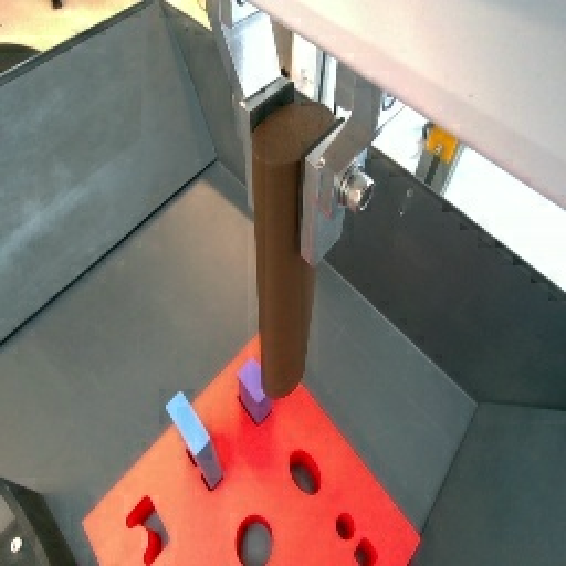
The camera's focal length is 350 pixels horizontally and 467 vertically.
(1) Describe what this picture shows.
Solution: A metal gripper holds a long brown cylinder above a red board with shaped holes, where a blue and a purple piece are standing, inside a dark grey bin.
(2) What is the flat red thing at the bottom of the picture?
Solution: It is a board with differently shaped holes cut into it.
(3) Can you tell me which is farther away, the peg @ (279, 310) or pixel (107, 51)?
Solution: pixel (107, 51)
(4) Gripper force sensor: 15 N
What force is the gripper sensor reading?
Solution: The gripper force sensor reads 15 N.
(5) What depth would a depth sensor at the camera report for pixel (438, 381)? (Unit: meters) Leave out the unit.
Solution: 0.448
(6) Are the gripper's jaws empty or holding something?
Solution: The gripper's jaws are closed around an object.
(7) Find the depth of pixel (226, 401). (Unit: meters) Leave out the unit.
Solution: 0.378
